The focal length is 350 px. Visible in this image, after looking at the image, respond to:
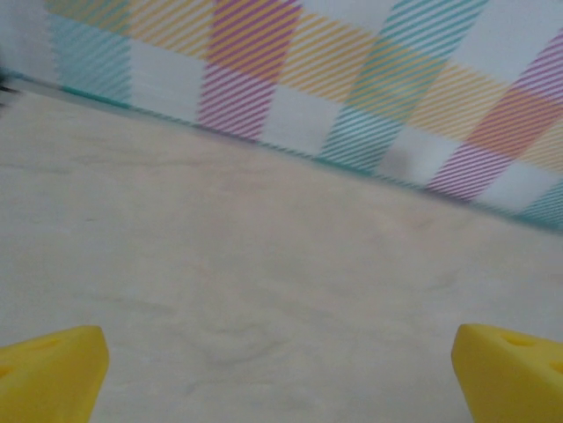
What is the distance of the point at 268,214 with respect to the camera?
38.8 centimetres

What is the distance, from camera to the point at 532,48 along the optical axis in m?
0.37

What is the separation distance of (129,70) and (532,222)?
0.65 m

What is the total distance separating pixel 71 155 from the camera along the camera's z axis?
360 millimetres

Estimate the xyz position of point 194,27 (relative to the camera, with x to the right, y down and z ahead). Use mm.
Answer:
(-90, -203, 378)

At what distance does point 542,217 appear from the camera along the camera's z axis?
21.95 inches

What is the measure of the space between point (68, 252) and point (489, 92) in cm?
48.6

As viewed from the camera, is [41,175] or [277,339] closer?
[277,339]

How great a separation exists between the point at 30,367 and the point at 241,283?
259 mm

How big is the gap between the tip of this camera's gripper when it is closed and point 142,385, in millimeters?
204

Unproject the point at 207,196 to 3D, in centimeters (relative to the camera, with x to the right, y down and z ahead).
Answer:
(-7.6, -1.8, 37.9)

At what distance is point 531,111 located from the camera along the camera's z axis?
1.401 ft

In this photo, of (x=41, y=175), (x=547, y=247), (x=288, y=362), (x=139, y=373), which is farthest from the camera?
(x=547, y=247)

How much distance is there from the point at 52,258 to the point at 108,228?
5.1 centimetres

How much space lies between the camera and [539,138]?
1.491ft

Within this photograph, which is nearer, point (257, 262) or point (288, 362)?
point (288, 362)

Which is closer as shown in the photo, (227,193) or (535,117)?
(227,193)

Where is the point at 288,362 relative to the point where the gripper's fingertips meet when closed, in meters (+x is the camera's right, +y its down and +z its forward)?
(0.009, 0.090, 0.196)

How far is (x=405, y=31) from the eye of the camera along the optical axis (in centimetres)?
36.8

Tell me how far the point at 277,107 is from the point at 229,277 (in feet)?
0.76

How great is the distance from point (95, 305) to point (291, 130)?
1.029 feet

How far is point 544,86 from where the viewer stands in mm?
404

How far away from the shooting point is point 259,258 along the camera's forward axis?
0.35 m

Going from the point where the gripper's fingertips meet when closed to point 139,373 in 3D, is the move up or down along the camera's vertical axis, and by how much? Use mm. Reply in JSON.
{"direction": "down", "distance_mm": 83}

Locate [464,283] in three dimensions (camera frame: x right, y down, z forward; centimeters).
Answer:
(22.4, 8.4, 40.8)

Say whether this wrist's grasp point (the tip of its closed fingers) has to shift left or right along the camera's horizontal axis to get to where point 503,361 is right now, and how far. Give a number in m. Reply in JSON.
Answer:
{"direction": "right", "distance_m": 0.048}

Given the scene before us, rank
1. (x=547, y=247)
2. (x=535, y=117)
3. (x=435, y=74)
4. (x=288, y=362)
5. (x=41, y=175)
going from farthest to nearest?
(x=547, y=247)
(x=535, y=117)
(x=435, y=74)
(x=41, y=175)
(x=288, y=362)
